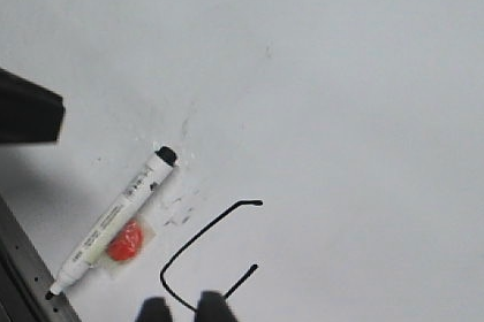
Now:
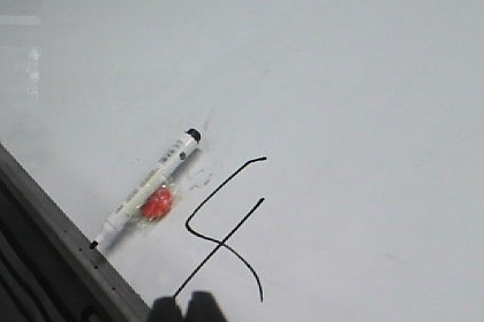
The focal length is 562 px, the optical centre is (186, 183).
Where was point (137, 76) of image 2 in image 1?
[96, 27]
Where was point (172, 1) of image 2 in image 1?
out of view
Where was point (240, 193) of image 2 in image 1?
[227, 248]
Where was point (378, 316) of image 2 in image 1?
out of view
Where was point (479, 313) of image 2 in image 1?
out of view
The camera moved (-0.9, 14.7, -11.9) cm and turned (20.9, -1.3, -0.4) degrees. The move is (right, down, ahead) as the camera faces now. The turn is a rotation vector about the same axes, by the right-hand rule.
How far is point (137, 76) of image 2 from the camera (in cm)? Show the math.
In image 1: (96, 27)
Lens distortion: small
With the camera's turn undone = (96, 27) rotated by (-20.9, 1.3, 0.4) degrees = (112, 236)
Disparity in y = 236 − 76 = 160 px
Pixels from centre = 236 − 183 = 53 px
Depth = (focal length × move down − pixels from centre × move ahead) / disparity = (562 × 14.7 − 53 × (-11.9)) / 160 = (8261.4 − (-630.7)) / 160 = 8892.1 / 160 = 55.6 cm
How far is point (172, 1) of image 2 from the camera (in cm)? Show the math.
In image 1: out of view, so can't triangulate
Depth ≈ 59.6 cm
